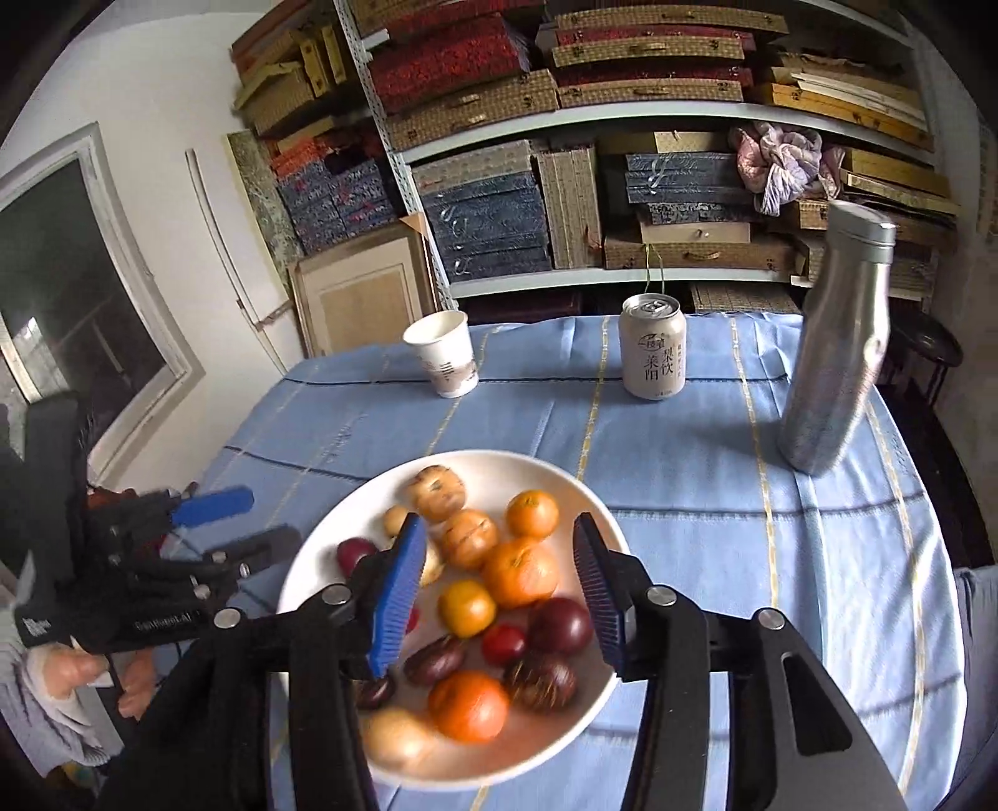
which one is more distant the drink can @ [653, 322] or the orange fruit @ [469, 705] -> My answer is the drink can.
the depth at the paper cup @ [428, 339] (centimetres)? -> Its depth is about 42.9 centimetres.
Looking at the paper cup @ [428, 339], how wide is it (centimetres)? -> 5.8 centimetres wide.
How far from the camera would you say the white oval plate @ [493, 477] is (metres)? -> About 0.305 metres.
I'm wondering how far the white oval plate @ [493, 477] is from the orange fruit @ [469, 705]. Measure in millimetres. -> They're about 179 millimetres apart.
